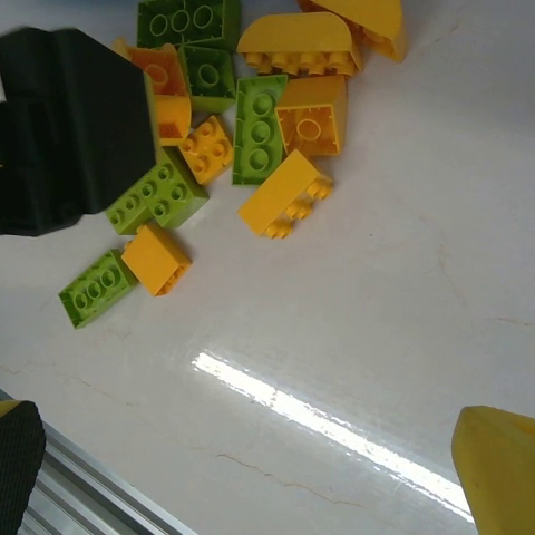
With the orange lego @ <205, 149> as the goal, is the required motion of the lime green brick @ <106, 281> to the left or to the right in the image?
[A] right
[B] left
A
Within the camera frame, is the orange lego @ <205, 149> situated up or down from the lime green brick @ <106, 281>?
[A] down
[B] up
B
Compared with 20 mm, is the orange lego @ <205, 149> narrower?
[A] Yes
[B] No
B
